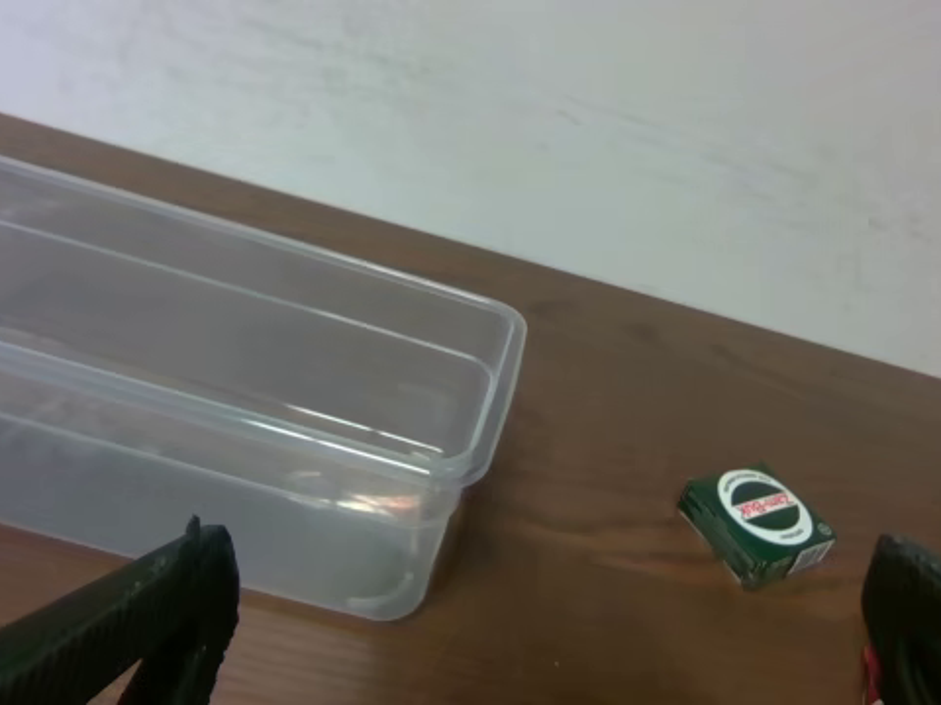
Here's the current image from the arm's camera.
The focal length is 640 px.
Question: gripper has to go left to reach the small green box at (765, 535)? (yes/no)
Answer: No

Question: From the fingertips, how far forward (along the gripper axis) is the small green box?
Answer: 193 millimeters

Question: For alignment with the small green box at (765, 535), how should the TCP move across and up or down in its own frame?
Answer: Right: 113 millimeters and down: 158 millimeters

